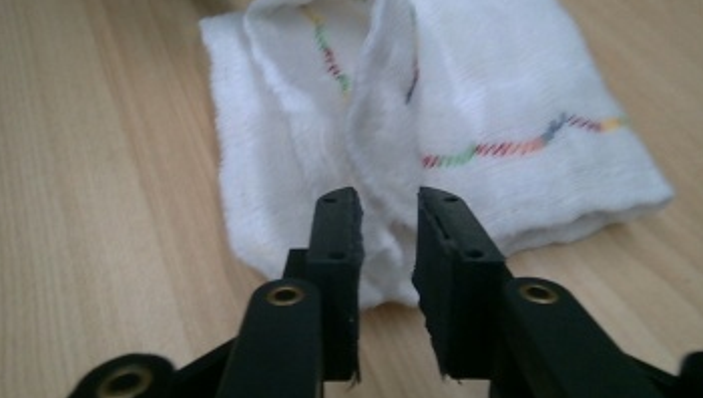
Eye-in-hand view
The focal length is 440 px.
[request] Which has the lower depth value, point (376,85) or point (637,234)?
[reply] point (376,85)
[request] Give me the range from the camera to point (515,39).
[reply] 13.6 cm
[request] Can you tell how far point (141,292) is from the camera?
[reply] 13.9 cm
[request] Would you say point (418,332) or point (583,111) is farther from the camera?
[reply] point (418,332)
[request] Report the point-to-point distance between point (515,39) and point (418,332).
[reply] 9.7 cm
